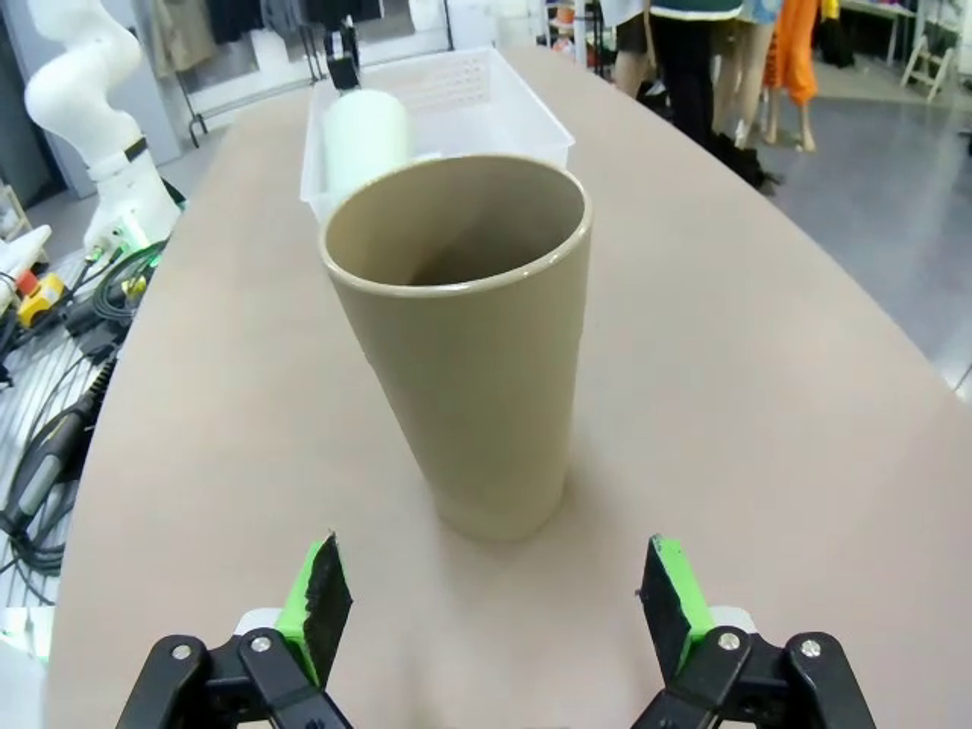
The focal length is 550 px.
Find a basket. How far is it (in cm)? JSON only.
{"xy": [456, 84], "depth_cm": 58.6}
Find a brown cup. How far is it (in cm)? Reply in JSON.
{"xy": [463, 351], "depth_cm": 15.1}
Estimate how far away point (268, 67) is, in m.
3.255
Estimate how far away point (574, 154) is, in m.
0.540
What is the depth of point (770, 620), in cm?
21.4
